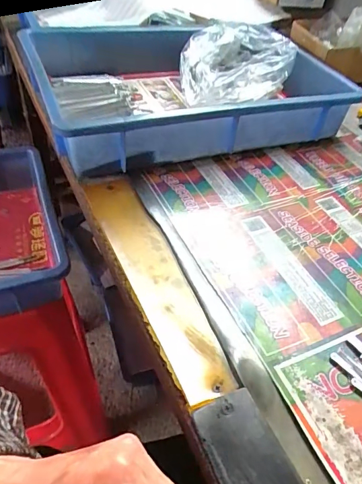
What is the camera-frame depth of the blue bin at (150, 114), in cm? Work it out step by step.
Edge pixels: (42, 104), (361, 93)
Physical span across the view ≈ 48.9 cm
Apparent span = √((361 − 42)² + (104 − 93)²) = 319 px
Focal length ≈ 400 px
Depth = focal length × physical span / apparent span = 400 × 48.9 / 319 = 61.3 cm
